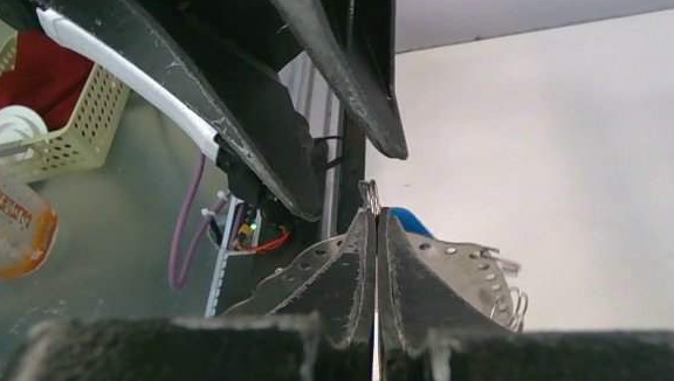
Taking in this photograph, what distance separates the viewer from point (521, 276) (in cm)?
46.5

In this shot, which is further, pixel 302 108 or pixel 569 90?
pixel 302 108

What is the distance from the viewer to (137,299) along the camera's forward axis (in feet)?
1.881

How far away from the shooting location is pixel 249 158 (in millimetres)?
166

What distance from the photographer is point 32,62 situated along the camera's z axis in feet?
2.650

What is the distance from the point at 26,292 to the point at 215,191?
244 mm

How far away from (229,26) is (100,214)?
55.0 centimetres

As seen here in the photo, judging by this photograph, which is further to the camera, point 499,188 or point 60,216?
point 60,216

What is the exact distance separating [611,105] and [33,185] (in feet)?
2.511

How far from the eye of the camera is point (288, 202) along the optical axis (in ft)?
0.549

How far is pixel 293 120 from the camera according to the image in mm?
197

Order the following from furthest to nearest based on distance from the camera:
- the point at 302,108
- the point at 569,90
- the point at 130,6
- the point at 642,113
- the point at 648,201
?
the point at 302,108, the point at 569,90, the point at 642,113, the point at 648,201, the point at 130,6

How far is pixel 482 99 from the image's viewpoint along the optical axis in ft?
1.985

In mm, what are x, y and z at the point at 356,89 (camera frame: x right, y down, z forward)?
(6, -30, 149)

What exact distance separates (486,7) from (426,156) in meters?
0.273

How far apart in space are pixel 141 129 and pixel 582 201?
598mm

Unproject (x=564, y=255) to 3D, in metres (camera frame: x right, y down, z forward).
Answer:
(0.216, 0.062, 0.464)

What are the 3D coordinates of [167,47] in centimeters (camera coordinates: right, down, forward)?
(-5.4, -4.6, 16.4)

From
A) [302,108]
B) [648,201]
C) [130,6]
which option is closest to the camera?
[130,6]

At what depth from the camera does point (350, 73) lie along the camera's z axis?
148 millimetres

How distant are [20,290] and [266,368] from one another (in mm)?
709

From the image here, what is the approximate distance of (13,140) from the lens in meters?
0.737

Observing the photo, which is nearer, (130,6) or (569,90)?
(130,6)
